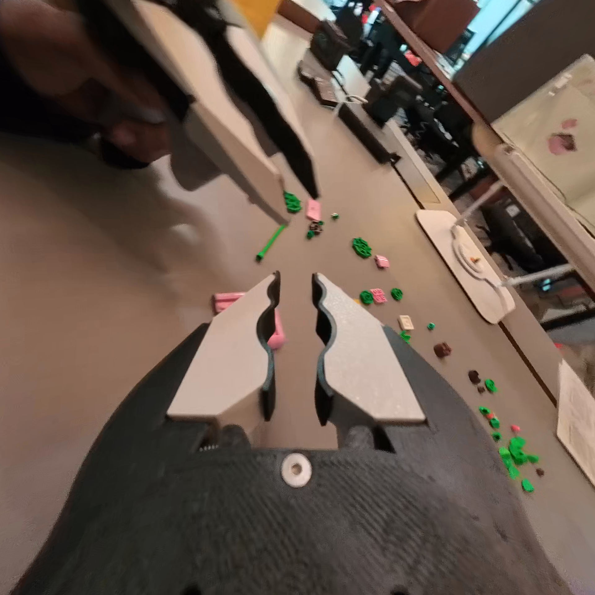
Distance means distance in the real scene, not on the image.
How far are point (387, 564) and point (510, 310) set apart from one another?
1.802ft

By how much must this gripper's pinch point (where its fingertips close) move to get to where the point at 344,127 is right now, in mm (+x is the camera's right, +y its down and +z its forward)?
(85, -295, 302)

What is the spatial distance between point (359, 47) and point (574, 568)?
3.01 m

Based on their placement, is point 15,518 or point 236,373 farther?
point 15,518

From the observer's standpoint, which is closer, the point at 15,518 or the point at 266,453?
the point at 266,453

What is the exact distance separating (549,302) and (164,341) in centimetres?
431.2

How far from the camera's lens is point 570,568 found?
9.26 inches

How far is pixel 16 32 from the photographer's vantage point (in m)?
0.11

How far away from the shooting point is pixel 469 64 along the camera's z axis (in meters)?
0.32

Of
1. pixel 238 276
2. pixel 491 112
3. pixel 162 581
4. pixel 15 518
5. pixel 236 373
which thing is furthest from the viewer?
pixel 491 112

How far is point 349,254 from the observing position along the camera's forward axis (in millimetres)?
292

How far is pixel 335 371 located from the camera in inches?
2.98

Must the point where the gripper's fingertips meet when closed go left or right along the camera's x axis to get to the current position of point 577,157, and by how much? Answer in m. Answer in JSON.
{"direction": "right", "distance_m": 0.320}

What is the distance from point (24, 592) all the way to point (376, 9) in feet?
12.63

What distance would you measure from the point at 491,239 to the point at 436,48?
1.45 m

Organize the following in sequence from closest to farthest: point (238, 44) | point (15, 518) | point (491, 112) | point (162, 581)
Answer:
point (162, 581), point (15, 518), point (238, 44), point (491, 112)

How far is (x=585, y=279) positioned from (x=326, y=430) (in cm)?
36.5

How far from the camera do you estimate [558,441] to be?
0.33 m

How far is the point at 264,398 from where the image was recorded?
0.07 m

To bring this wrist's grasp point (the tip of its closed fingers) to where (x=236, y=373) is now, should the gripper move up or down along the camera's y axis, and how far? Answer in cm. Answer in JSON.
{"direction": "down", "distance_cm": 3.7}

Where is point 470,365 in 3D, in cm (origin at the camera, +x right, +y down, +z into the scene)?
(21.6, 8.5, 31.1)

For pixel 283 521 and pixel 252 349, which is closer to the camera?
pixel 283 521

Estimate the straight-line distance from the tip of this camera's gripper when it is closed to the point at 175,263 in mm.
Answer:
95

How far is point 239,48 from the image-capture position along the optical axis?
0.444 ft

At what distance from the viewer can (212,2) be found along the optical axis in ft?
0.42

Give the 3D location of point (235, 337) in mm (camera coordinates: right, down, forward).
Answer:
(-22, 14, 87)

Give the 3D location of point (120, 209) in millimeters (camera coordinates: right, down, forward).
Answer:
(-128, -63, 180)
